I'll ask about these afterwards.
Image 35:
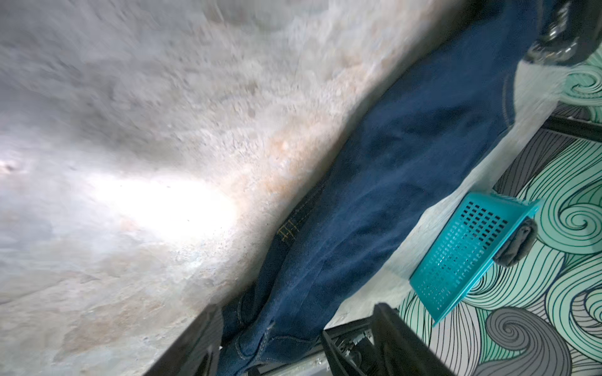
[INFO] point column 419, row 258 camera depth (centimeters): 53.7
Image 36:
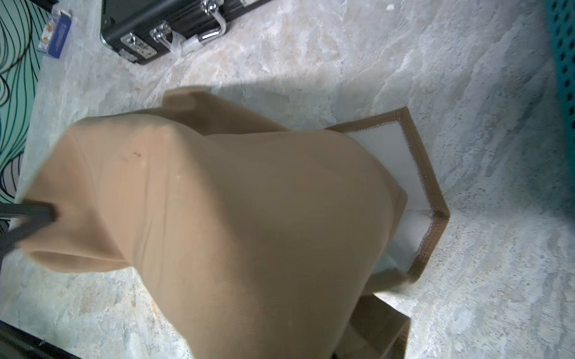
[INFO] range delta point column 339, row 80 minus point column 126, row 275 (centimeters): -6.3
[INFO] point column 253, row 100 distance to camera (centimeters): 27.1
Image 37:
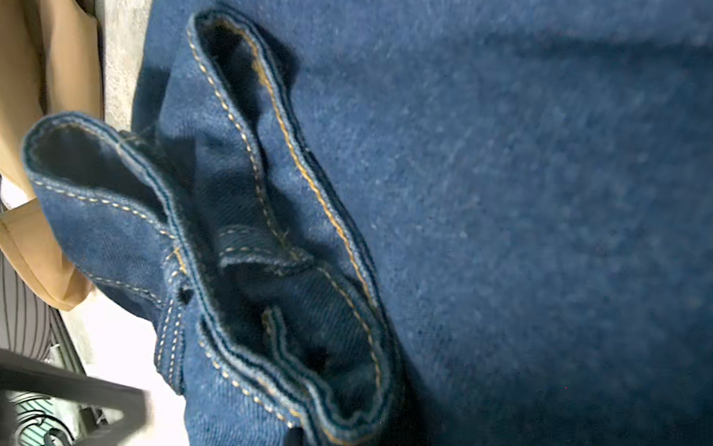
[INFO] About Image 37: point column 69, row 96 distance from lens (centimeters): 27.1
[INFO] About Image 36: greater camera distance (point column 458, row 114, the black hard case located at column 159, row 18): black hard case located at column 159, row 18
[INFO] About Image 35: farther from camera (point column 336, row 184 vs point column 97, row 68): point column 336, row 184
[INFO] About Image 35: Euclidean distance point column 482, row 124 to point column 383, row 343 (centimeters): 25.1
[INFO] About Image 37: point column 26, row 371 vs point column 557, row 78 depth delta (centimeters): 10.7
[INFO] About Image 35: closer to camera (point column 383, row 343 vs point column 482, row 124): point column 383, row 343
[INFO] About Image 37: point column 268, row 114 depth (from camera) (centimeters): 11.1
